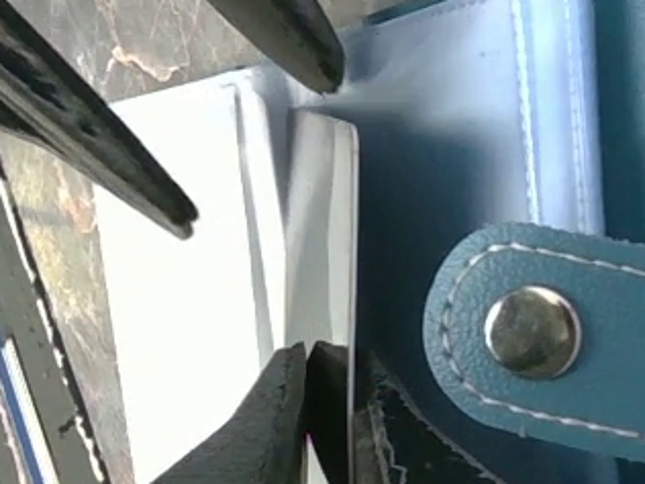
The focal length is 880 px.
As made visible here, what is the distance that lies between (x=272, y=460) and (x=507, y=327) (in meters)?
0.029

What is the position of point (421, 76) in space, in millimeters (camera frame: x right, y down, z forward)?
(15, -24, 131)

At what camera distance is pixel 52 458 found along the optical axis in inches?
12.80

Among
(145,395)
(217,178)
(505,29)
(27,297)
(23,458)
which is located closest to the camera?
(505,29)

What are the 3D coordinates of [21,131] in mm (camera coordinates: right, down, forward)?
(-46, -17, 137)

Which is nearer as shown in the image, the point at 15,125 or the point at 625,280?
the point at 625,280

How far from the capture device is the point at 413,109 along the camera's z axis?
5.25 inches

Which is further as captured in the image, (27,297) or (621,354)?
(27,297)

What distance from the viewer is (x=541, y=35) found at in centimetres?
10.9

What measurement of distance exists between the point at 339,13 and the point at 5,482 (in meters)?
0.296

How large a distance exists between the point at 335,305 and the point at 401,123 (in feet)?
0.101

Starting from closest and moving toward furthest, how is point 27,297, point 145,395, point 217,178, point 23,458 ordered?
point 217,178 → point 145,395 → point 27,297 → point 23,458

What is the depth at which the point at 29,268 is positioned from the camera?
32.1 centimetres

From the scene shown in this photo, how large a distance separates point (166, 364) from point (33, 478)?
0.586ft

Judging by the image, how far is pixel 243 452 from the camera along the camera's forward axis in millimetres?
96

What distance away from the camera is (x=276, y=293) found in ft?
0.528

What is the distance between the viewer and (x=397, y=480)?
8.8 cm

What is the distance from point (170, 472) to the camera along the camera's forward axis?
0.091 metres

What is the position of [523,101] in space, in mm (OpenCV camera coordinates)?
(26, -18, 113)

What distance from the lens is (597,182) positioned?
10.6 centimetres

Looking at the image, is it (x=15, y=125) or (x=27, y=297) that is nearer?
(x=15, y=125)
